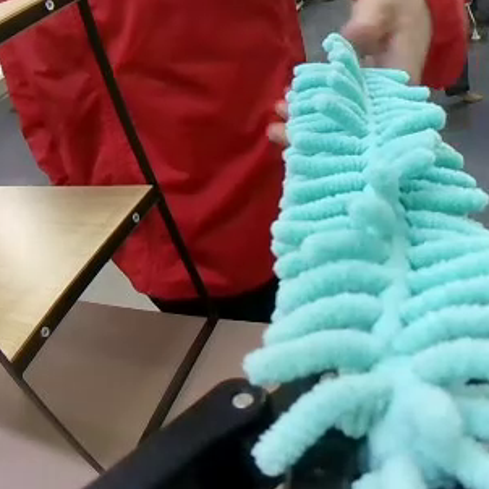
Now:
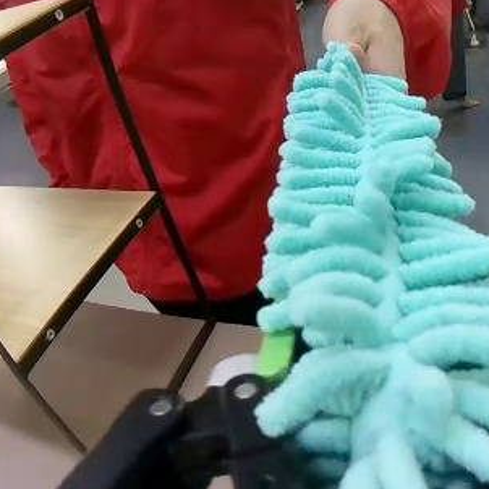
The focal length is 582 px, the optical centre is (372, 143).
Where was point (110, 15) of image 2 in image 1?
[107, 12]
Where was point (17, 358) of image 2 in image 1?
[10, 357]
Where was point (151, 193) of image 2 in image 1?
[148, 187]
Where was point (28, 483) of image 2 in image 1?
[29, 486]
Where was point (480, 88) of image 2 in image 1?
[482, 82]
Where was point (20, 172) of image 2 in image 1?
[21, 176]
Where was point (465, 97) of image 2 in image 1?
[467, 92]
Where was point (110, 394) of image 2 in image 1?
[112, 394]
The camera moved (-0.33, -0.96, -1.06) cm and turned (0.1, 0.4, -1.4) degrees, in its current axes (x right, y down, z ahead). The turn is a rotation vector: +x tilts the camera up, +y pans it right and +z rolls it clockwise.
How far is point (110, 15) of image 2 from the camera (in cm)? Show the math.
Match in image 1: (107, 12)
Lens distortion: too large to triangulate
Depth by eye ≈ 54.9 cm
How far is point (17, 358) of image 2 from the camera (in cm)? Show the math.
Match in image 1: (10, 357)
Lens distortion: too large to triangulate
Depth by eye ≈ 31.2 cm
